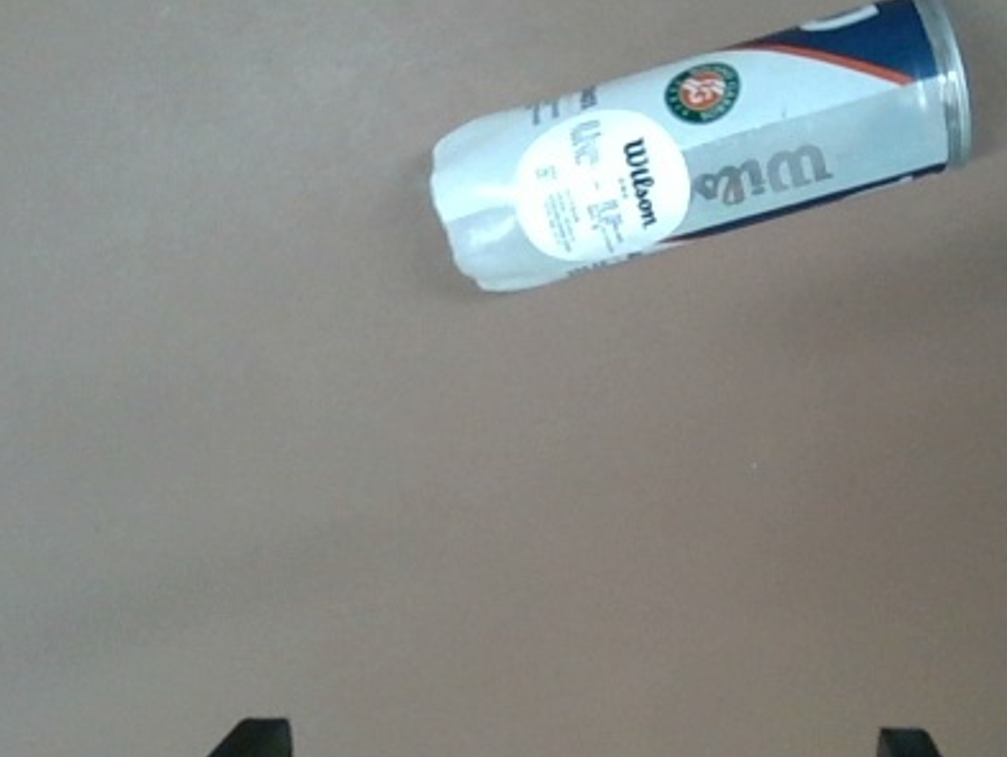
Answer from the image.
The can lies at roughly 38.0 cm from the camera.
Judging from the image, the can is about 21.1 cm long.
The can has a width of 6.9 cm.
